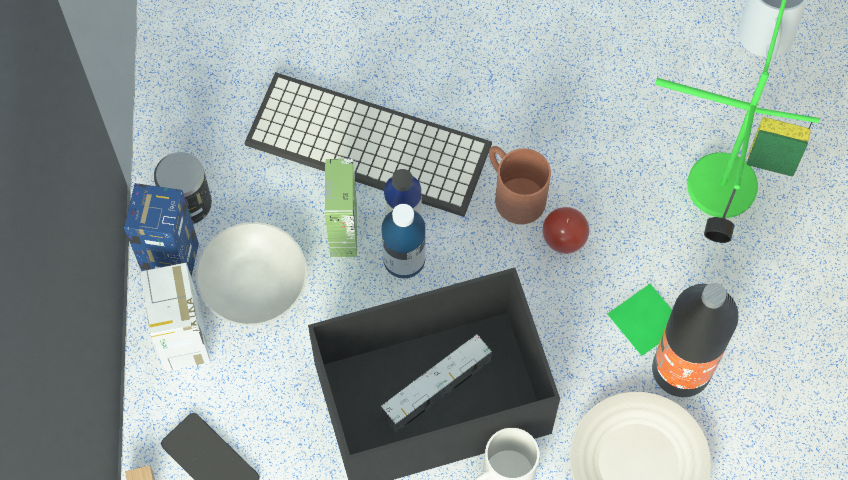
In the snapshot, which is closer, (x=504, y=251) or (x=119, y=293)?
(x=504, y=251)

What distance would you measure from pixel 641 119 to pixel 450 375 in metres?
0.530

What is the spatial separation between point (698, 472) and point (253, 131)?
33.32 inches

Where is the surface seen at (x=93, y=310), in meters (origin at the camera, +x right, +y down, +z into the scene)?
(-0.577, 0.123, 3.069)

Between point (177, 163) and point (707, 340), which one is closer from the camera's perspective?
point (707, 340)

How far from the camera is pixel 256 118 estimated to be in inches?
106.81

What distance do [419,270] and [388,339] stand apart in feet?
0.422

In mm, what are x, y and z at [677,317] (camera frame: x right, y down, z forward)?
(339, 104, 2349)

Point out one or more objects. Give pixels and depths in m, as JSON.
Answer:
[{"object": "cap", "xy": [719, 230], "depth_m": 2.426}, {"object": "box", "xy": [160, 228], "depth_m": 2.441}]

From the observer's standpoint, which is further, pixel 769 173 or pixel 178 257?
pixel 769 173

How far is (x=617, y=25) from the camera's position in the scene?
279.3 centimetres

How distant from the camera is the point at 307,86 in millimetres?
2734

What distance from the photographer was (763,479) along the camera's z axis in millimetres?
2510

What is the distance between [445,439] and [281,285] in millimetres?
387

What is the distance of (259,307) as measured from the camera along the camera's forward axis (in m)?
2.604

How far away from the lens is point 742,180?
8.774 feet

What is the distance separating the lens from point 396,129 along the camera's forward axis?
2703 millimetres

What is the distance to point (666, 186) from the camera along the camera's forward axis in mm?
2686
